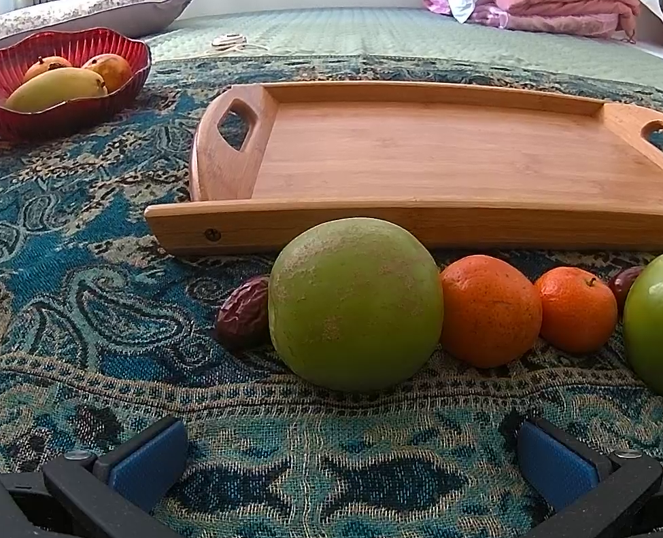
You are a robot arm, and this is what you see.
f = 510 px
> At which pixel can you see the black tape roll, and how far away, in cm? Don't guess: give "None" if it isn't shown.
None
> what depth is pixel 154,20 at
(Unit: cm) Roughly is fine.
121 cm
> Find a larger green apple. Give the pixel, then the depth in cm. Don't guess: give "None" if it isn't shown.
355,303, 14 cm
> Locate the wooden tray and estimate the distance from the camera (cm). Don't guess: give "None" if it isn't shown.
447,160, 31 cm
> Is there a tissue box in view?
no
